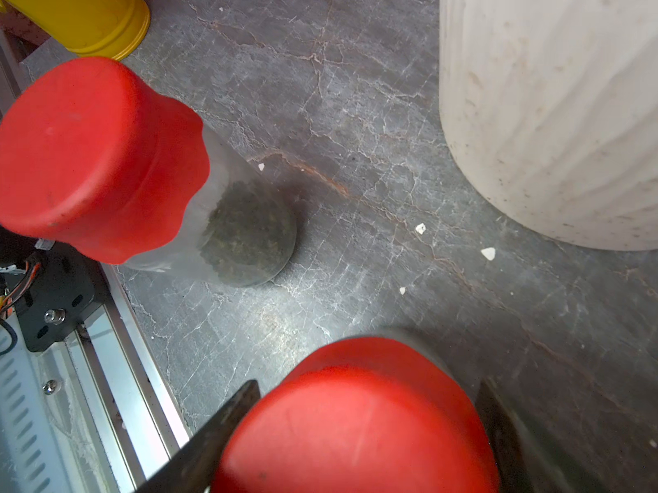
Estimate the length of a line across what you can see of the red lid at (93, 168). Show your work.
True size ≈ 5.8 cm
Endpoints: (55, 239), (142, 81)
Size in the image = √((142 - 55)² + (239 - 81)²) = 180 px
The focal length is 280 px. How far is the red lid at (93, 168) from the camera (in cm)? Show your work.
Distance from the camera = focal length × true size / size in the image = 280 × 5.8 / 180 = 9.0 cm
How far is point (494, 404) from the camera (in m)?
0.083
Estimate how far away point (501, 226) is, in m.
0.192
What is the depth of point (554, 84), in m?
0.094
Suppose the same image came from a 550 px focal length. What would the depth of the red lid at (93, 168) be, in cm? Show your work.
Distance from the camera = focal length × true size / size in the image = 550 × 5.8 / 180 = 17.7 cm
